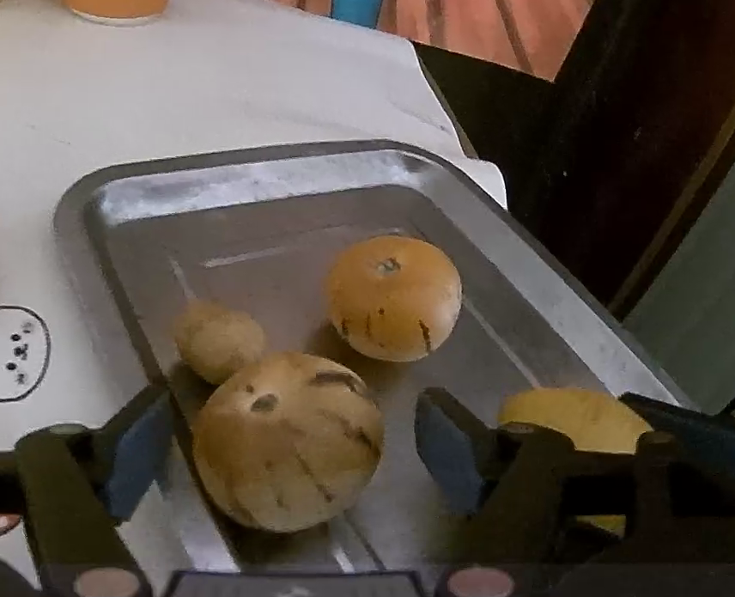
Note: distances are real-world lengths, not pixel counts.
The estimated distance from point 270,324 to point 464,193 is 5.4 inches.
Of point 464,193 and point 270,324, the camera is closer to point 270,324.
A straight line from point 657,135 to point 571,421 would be 31.9 inches long.
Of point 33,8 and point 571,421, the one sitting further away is point 33,8.
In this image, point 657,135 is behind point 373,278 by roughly 24.8 inches.
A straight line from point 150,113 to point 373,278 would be 6.8 inches long.
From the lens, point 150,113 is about 12.2 inches away.
